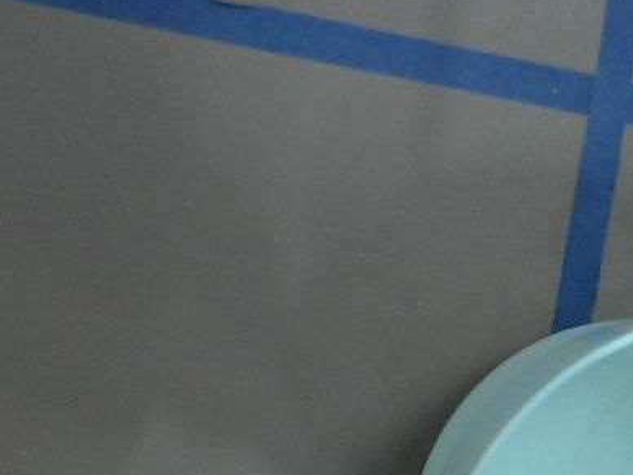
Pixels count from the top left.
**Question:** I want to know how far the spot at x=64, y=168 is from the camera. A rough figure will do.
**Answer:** 17 cm.

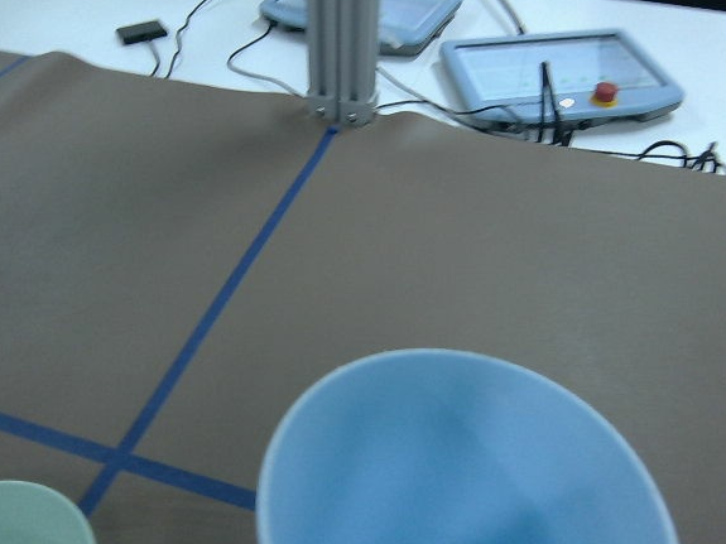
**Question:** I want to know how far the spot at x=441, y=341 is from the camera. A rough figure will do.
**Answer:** 40 cm.

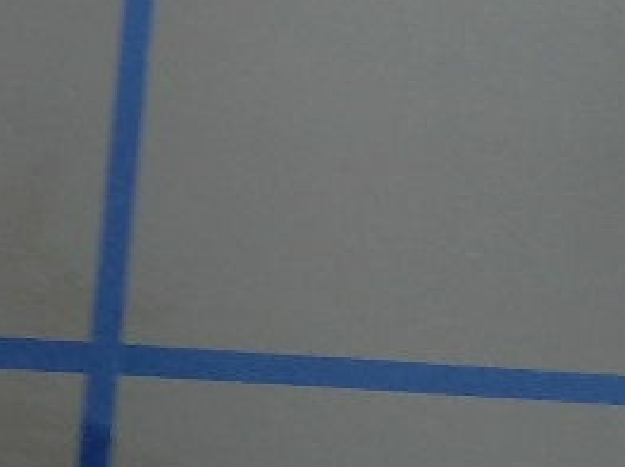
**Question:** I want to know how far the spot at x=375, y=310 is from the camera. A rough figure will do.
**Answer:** 37 cm.

